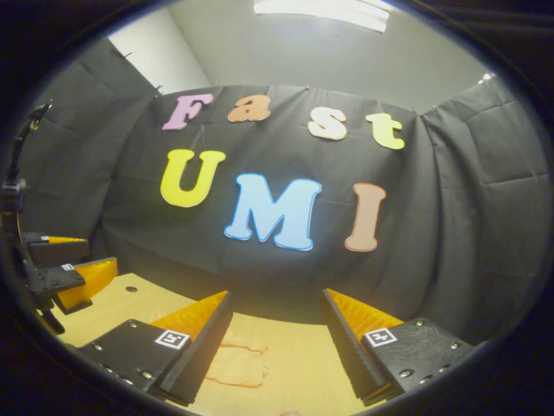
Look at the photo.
Is it the point at (294, 224) or the point at (189, 106) that's closer to the camera?
Answer:
Should be the point at (294, 224).
quick check: the point at (405, 189) or the point at (158, 150) closer to cam?
Answer:
Going with the point at (405, 189).
What is the distance between the camera and the point at (392, 186) (centimeters)?
Answer:
About 68.0 cm.
The point at (360, 142) or the point at (329, 239), farther from camera?
Answer:
The point at (360, 142) lies farther out.
